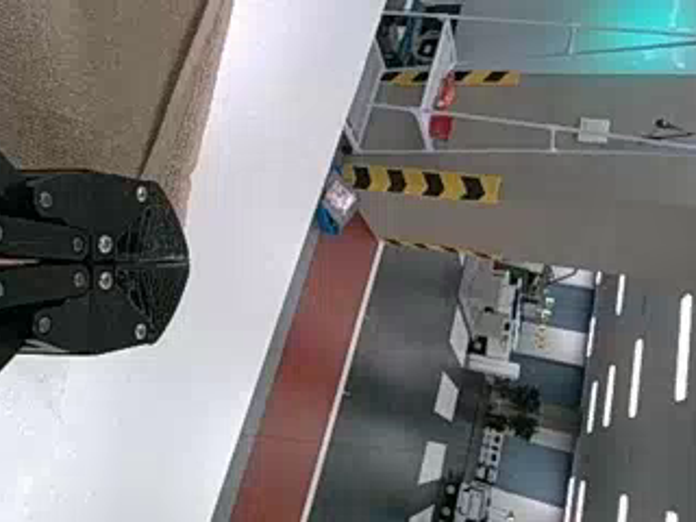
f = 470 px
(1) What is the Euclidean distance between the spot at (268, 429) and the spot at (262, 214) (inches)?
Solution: approx. 79.9 inches
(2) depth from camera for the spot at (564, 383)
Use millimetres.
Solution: approx. 13326 millimetres
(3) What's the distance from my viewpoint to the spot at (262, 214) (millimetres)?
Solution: approx. 446 millimetres
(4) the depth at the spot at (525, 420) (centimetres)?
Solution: approx. 1345.8 centimetres
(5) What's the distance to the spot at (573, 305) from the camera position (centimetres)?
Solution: approx. 1317.5 centimetres
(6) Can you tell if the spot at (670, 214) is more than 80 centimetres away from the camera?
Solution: yep
